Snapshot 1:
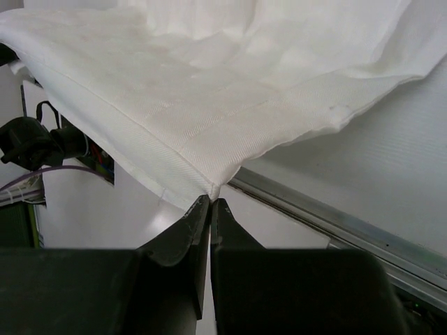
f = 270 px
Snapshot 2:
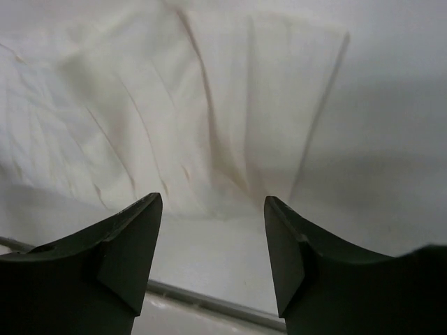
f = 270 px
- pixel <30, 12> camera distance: 0.28 m
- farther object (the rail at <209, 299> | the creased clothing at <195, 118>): The rail
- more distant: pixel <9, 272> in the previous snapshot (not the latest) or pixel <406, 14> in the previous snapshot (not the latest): Pixel <406, 14> in the previous snapshot (not the latest)
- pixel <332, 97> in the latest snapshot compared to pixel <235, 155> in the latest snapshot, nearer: Pixel <332, 97> in the latest snapshot
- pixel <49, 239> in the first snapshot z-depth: 0.91 m
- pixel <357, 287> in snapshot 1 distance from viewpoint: 0.03 m
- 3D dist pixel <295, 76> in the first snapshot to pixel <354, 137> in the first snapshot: 0.08 m
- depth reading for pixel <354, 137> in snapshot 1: 0.27 m
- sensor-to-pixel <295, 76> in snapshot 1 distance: 0.26 m
